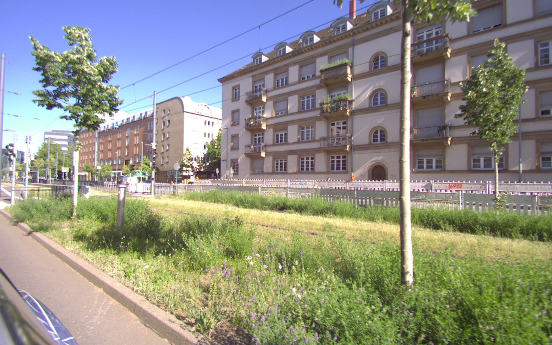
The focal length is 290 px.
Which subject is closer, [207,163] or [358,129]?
[358,129]

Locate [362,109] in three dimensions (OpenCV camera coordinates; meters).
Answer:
(8.09, -5.36, 25.61)

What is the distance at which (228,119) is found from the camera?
38568 millimetres

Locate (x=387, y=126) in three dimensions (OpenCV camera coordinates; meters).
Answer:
(9.74, -3.66, 24.11)

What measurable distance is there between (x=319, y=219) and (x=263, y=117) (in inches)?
932

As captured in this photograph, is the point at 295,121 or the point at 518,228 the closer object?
the point at 518,228

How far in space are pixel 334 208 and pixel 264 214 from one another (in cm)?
299

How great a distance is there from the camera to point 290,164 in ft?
102

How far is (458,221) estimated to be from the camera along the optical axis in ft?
30.4

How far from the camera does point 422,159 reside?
22.7 m

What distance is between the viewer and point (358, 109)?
84.6ft

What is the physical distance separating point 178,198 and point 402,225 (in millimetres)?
16563

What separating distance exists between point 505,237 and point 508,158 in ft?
46.3

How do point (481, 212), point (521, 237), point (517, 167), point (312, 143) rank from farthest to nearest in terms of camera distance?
point (312, 143) → point (517, 167) → point (481, 212) → point (521, 237)

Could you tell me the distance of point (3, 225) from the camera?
8644 millimetres

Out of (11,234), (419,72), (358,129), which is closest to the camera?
(419,72)

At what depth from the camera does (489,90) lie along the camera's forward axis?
9.32 m

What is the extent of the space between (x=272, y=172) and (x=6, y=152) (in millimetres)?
22621

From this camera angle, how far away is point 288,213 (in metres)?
13.2

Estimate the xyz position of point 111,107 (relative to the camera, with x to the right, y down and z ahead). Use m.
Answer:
(-5.14, -2.00, 9.22)

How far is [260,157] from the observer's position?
34.2 meters

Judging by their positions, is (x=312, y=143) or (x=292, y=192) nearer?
(x=292, y=192)

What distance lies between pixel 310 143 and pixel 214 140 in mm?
41992
